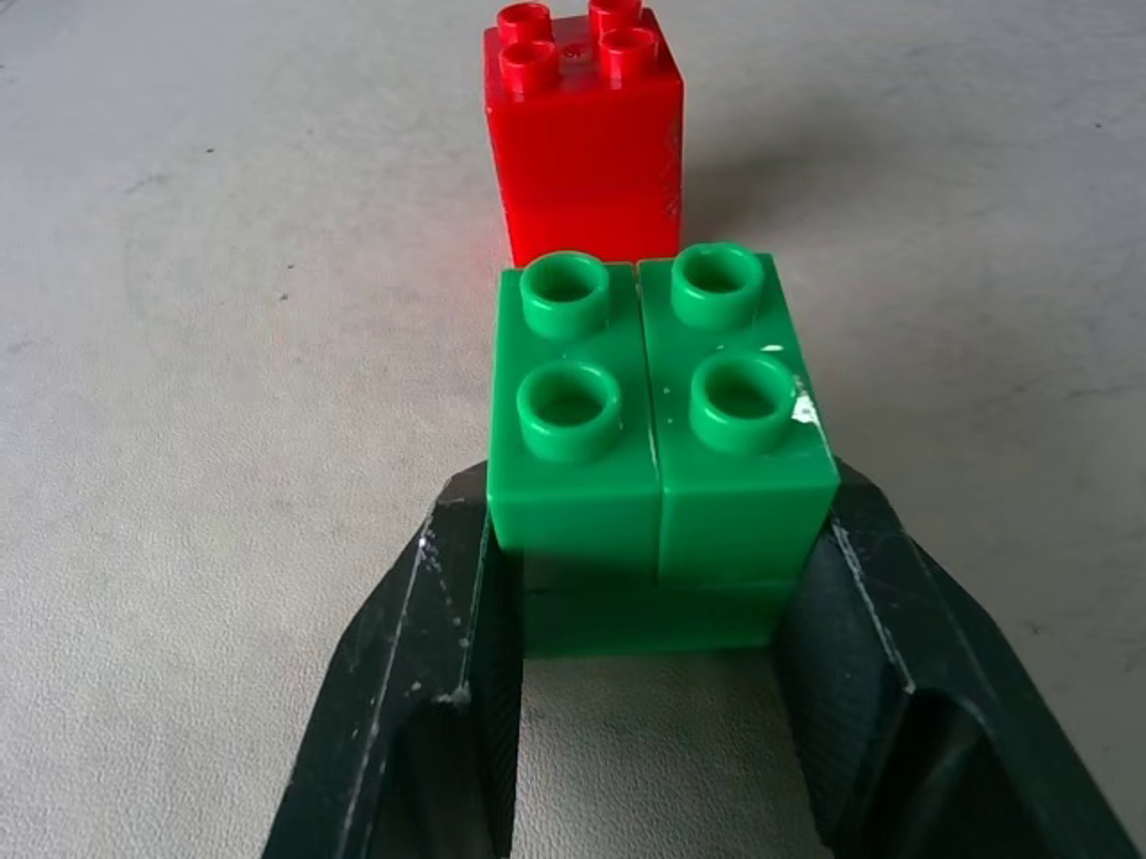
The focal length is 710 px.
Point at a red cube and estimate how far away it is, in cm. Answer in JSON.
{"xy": [588, 124], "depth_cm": 11.3}
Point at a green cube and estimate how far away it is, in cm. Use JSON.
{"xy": [652, 419], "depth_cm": 7.2}
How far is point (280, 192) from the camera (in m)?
0.169
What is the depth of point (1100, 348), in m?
0.117
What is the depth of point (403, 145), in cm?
17.7
